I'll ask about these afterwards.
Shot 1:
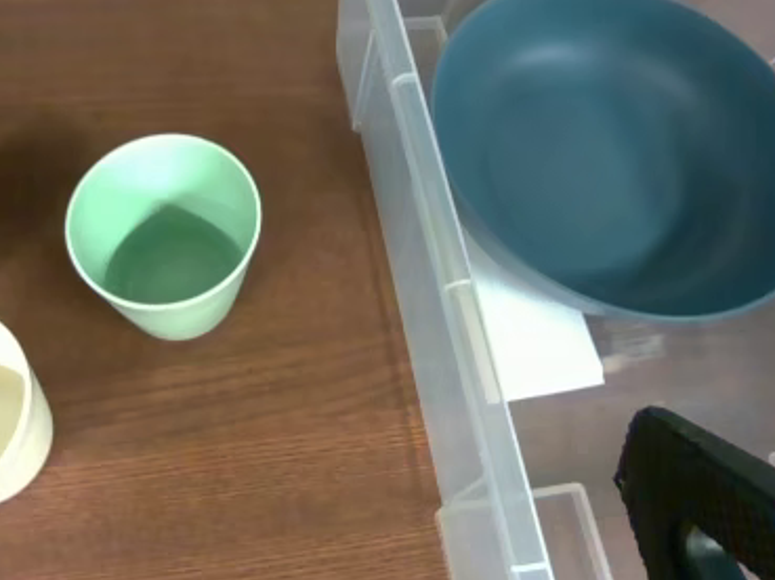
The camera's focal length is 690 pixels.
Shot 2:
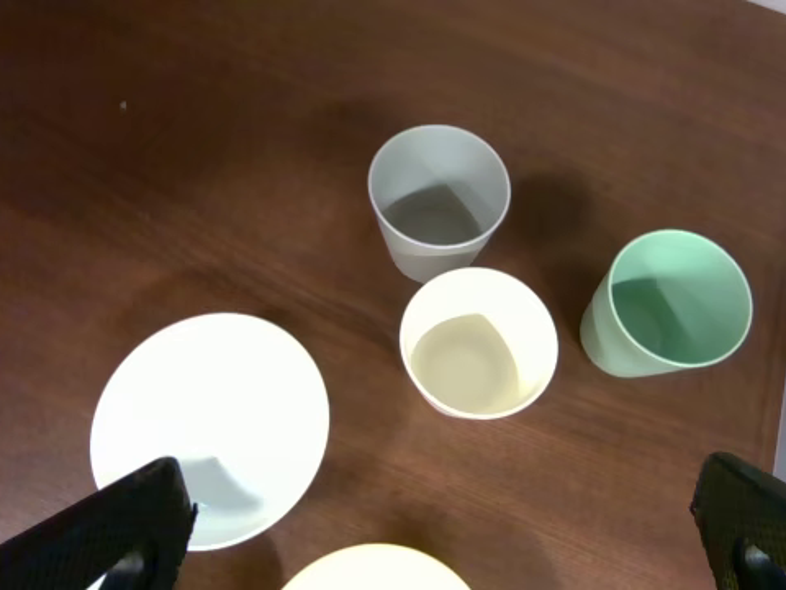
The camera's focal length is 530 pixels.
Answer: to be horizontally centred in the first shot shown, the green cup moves right.
